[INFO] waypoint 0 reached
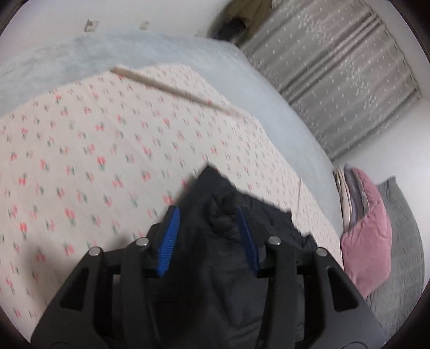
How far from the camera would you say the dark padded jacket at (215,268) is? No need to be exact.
Around 18 centimetres
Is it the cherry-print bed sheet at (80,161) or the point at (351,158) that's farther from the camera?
The point at (351,158)
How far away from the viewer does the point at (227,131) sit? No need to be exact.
Around 39 centimetres
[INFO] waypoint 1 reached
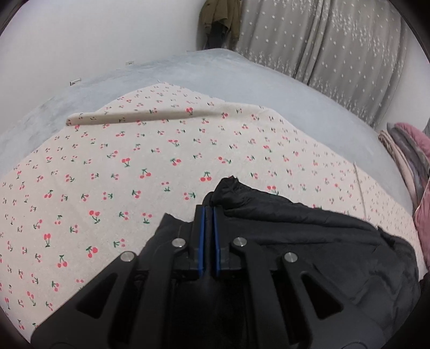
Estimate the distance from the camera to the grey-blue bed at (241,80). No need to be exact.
Around 55 centimetres
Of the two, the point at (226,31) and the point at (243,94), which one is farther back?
The point at (226,31)
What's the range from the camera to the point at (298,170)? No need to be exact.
Around 24 centimetres
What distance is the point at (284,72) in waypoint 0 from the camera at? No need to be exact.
Around 169 centimetres
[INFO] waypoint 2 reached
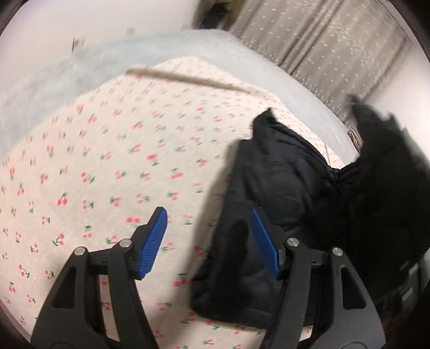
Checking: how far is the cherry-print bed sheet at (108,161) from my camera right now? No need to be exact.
Around 16 centimetres
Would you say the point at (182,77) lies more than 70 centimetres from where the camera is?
No
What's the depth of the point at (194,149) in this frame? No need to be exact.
Around 22 centimetres
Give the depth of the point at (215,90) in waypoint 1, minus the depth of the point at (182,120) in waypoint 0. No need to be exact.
11 centimetres
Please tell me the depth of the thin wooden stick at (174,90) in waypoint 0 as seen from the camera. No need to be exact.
Around 34 centimetres
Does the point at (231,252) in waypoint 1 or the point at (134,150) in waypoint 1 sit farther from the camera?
The point at (134,150) in waypoint 1
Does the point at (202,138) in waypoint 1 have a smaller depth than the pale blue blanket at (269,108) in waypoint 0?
Yes
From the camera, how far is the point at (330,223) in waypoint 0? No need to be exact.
Around 57 centimetres
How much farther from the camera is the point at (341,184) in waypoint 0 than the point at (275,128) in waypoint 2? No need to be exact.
75 centimetres
